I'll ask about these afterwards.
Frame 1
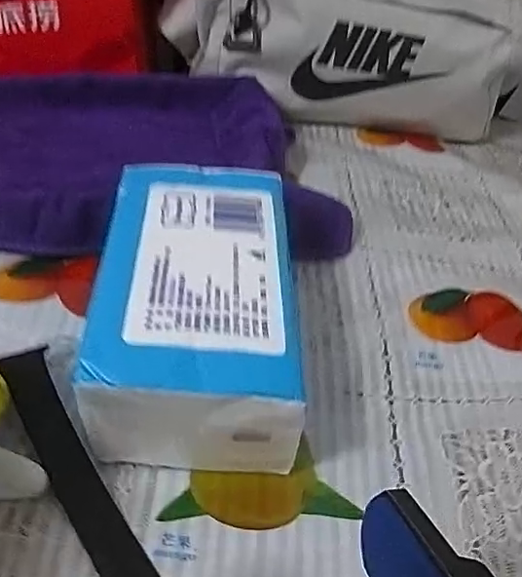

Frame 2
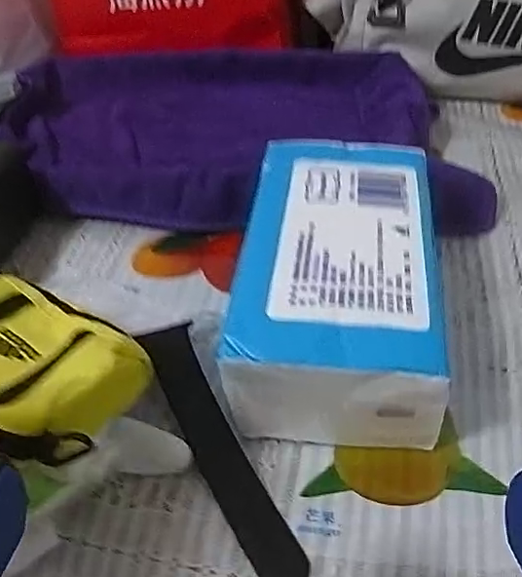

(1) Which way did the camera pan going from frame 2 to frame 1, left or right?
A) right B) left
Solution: A
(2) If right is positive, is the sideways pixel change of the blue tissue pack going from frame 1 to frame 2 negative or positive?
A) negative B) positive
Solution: B
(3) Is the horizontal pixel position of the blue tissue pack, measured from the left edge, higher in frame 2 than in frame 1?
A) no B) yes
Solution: B
